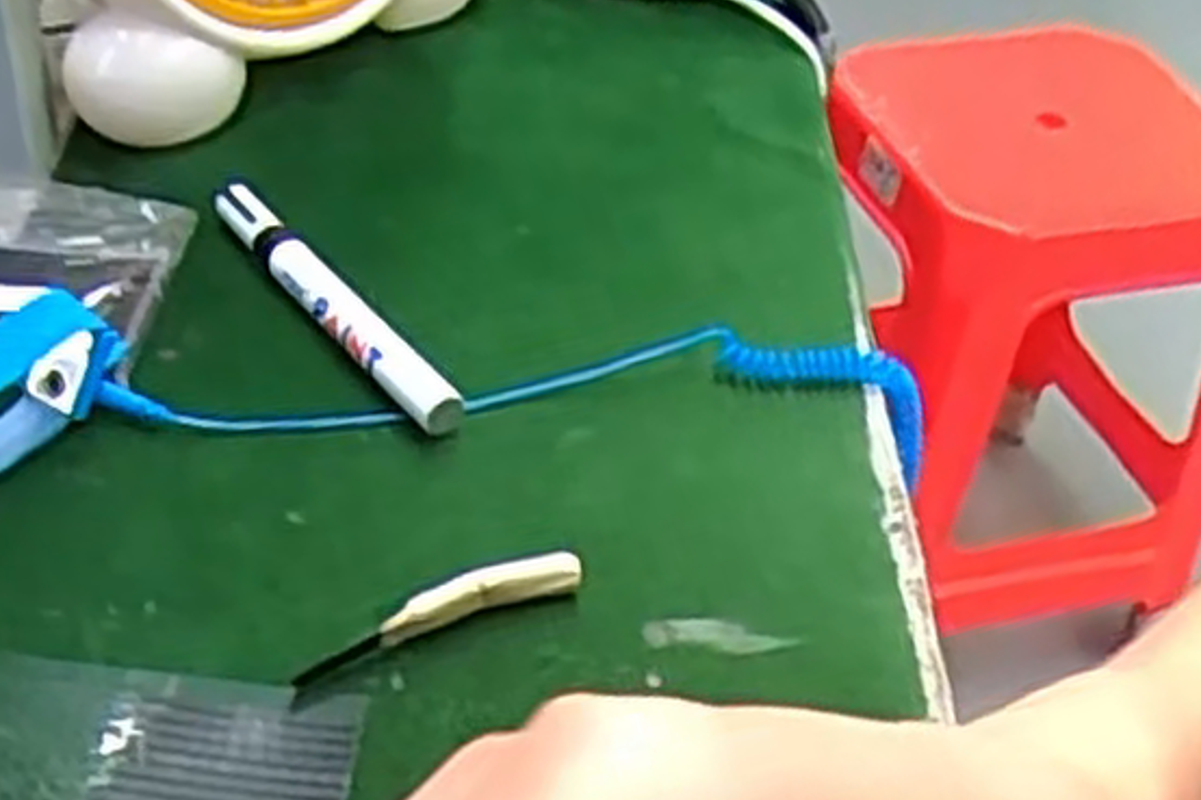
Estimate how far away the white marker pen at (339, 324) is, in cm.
52.8
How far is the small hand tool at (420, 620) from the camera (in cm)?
43.0
